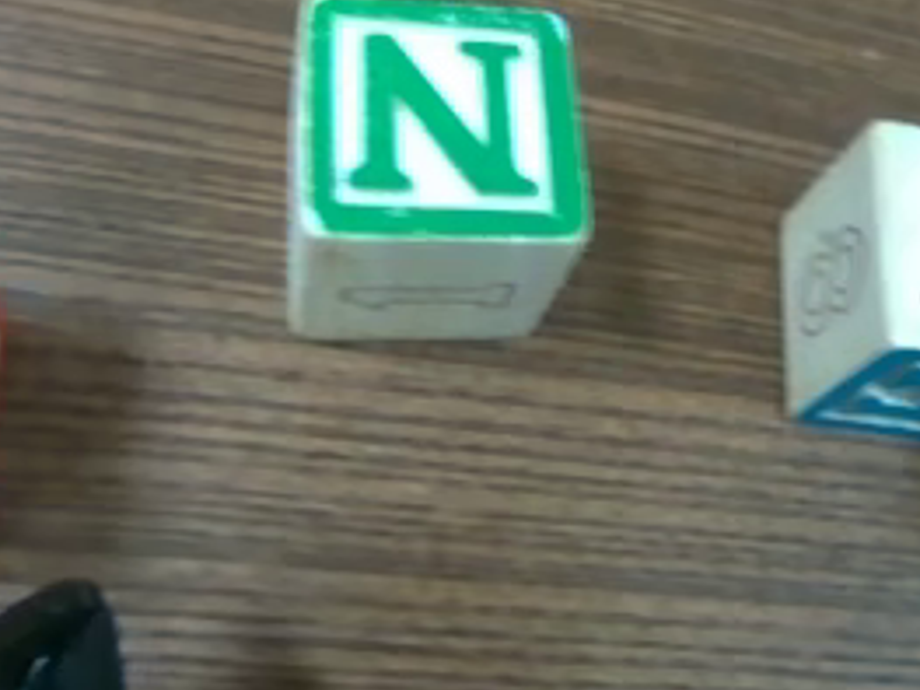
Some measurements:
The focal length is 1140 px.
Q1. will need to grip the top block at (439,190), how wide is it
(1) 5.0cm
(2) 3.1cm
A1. 2

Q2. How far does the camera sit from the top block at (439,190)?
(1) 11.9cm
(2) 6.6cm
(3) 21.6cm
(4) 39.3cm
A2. 1

